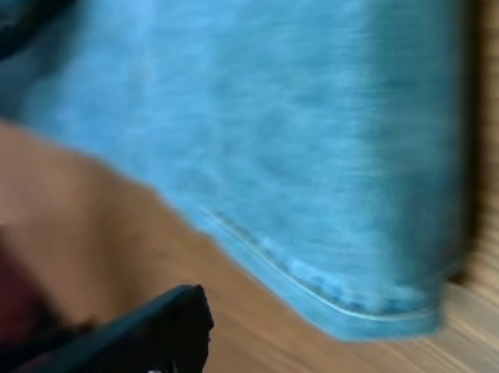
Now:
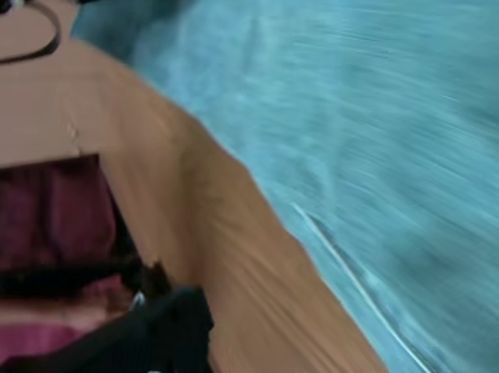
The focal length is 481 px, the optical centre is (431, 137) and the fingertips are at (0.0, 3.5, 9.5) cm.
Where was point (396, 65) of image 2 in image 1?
[250, 77]
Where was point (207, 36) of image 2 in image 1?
[93, 83]
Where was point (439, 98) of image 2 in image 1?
[281, 94]
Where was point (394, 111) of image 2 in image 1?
[254, 111]
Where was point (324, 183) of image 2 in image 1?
[216, 180]
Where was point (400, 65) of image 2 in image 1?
[253, 76]
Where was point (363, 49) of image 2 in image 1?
[225, 70]
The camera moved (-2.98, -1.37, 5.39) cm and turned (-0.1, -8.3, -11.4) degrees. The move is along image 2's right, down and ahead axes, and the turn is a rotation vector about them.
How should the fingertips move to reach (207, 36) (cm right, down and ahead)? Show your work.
In image 1: (93, 83)
Lens distortion: small
With the camera's turn undone = (93, 83) rotated by (0.1, 8.3, 11.4) degrees = (203, 33)
Shift in x = 203 - 207 = -4 px, too small to triangulate
Depth: about 29.3 cm
Right of the camera = (x - centre x) * depth / focal length = (207 - 431) * 29.3 / 481 = -13.6 cm
Down from the camera = (y - centre y) * depth / focal length = (36 - 137) * 29.3 / 481 = -6.2 cm
From the fingertips = (right, down, depth) - fingertips = (-13.6, -6.2, 29.3) - (0.0, 3.5, 9.5) = (-13.6, -9.7, 19.8) cm
Between the fingers? no
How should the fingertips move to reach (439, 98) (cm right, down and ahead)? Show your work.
In image 1: (281, 94)
Lens distortion: small
With the camera's turn undone = (281, 94) rotated by (0.1, 8.3, 11.4) degrees = (365, 73)
Shift in x = 365 - 439 = -74 px
Pixels from centre = 365 - 431 = -66 px
Depth = (focal length * move right - pixels from centre * move ahead) / shift = (481 * (-2.98) - (-66) * 5.39) / (-74) = (-1433.38 - (-355.74)) / (-74) = -1077.64 / (-74) = 14.6 cm
Right of the camera = (x - centre x) * depth / focal length = (439 - 431) * 14.6 / 481 = 0.2 cm
Down from the camera = (y - centre y) * depth / focal length = (98 - 137) * 14.6 / 481 = -1.2 cm
From the fingertips = (right, down, depth) - fingertips = (0.2, -1.2, 14.6) - (0.0, 3.5, 9.5) = (0.2, -4.7, 5.1) cm
Between the fingers? no
